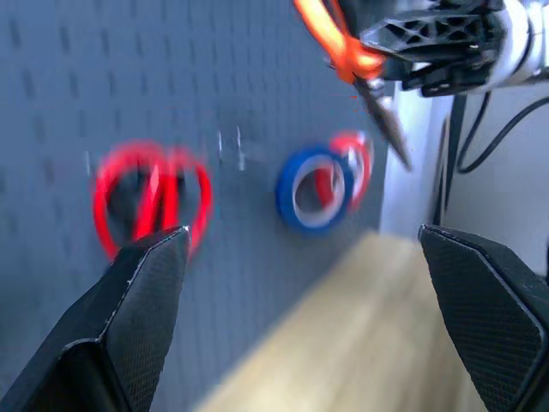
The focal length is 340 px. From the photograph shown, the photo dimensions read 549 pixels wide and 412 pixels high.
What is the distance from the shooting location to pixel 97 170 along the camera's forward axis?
0.22 metres

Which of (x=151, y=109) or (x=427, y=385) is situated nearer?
(x=151, y=109)

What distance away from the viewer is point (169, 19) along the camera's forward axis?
0.810ft

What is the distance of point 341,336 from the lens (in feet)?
1.48

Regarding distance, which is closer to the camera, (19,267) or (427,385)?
(19,267)

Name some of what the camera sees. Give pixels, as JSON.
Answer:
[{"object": "red tape ring", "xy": [354, 166]}]

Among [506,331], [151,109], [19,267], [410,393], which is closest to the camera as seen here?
[506,331]

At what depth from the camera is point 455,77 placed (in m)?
0.24

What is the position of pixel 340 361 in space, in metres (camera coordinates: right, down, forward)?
(0.081, 0.189, 0.411)

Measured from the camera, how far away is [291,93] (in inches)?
15.12

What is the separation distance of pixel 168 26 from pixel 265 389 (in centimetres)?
36.7

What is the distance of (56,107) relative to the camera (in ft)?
0.65

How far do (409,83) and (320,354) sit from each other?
12.86 inches

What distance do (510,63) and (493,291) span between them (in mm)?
236

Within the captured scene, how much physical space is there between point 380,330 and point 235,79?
14.60 inches

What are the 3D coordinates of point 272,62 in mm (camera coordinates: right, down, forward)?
(-2, -151, 350)

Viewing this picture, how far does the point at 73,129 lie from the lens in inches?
8.14

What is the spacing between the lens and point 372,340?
44.5 cm
